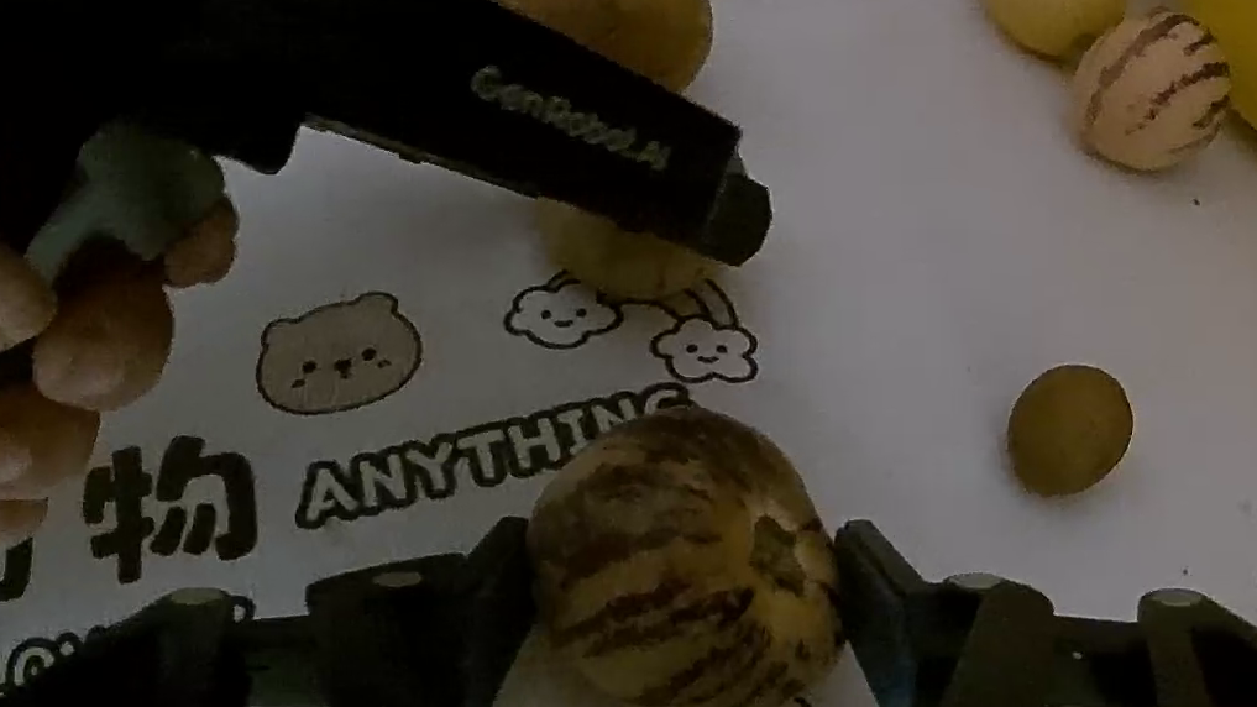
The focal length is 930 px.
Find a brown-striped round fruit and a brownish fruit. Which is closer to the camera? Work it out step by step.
Brown-striped round fruit: at (679, 541), depth ~ 11.7 cm
Brownish fruit: at (638, 6), depth ~ 23.0 cm
Compare the depths: 11.7 < 23.0
Closer: brown-striped round fruit
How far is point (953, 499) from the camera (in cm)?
19.2
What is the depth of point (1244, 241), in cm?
26.2
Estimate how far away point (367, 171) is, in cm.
24.2
